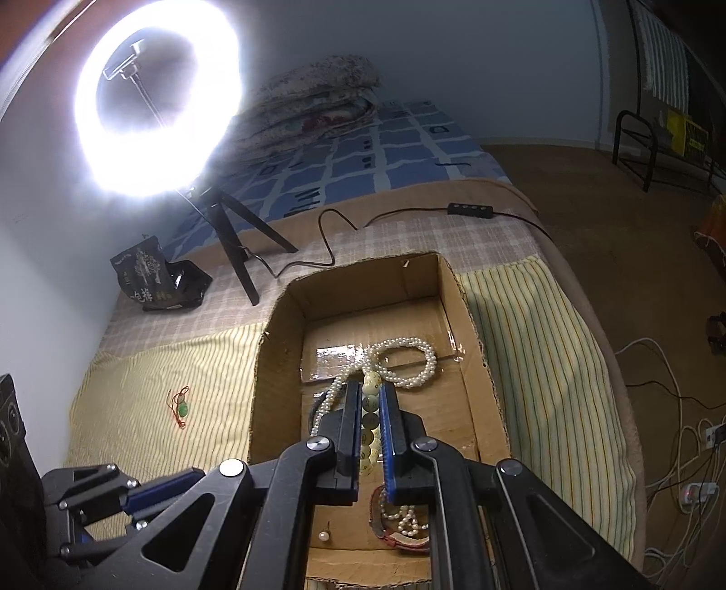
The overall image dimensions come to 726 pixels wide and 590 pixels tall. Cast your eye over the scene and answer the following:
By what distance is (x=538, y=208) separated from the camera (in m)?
0.870

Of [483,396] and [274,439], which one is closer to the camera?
[483,396]

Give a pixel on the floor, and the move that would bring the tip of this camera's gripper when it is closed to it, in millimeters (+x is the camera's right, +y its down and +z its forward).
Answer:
[575,219], offset (793, -400, 661)

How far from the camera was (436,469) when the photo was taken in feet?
0.224

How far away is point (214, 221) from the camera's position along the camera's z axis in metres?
0.329

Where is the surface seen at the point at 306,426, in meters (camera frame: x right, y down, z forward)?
(-0.056, 0.104, 0.243)

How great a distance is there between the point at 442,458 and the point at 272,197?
2.401 feet

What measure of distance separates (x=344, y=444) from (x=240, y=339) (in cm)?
29.8

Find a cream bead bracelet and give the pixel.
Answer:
(370,409)

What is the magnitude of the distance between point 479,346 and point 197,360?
35.4 centimetres

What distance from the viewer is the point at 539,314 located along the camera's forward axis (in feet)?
0.798

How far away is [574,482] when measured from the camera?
0.147 metres

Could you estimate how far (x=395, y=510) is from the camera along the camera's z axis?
6.93 inches

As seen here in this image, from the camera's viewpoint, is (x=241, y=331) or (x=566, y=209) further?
(x=566, y=209)

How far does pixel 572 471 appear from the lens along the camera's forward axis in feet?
0.503

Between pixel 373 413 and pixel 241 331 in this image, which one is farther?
pixel 241 331

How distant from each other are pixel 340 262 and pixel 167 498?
341mm

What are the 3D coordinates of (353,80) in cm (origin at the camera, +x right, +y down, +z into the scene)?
(-4.0, -79.6, 69.5)

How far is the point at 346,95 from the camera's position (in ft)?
2.471
